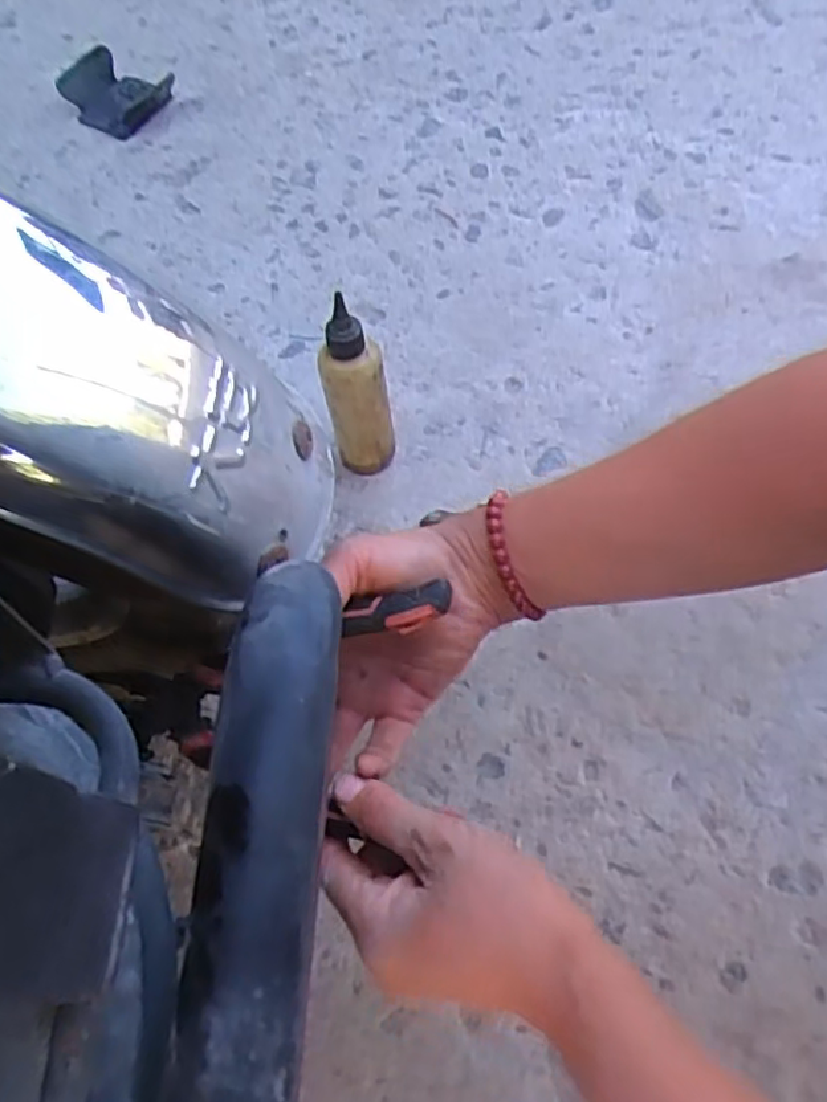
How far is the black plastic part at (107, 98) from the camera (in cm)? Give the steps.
Edges: (62, 72), (158, 112)
Real span ≈ 9.2 cm
Span in pixels = sqrt((158 - 62)^2 + (112 - 72)^2) = 104 px
Focal length ≈ 840 px
Distance = focal length * real span / span in pixels = 840 * 9.2 / 104 = 74.3 cm
